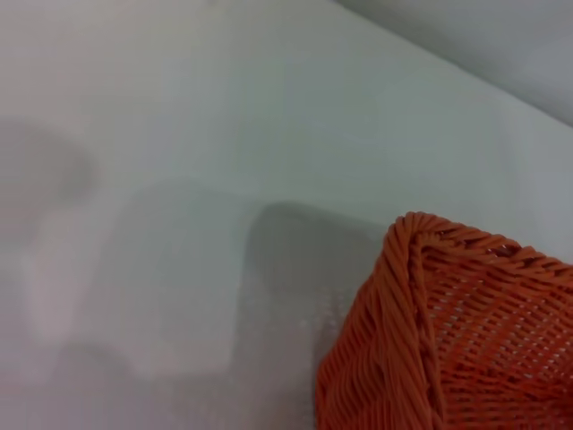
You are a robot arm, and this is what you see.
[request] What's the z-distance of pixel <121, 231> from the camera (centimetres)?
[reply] 23.4 centimetres from the camera.
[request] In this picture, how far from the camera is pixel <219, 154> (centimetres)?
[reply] That's 27.5 centimetres.
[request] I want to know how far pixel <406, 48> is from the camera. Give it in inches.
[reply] Looks like 15.6 inches.
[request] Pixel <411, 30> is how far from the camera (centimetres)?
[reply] It's roughly 41.5 centimetres from the lens.
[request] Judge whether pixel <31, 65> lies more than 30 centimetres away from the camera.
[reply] no
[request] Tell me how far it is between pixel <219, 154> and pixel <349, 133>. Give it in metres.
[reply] About 0.094 metres.
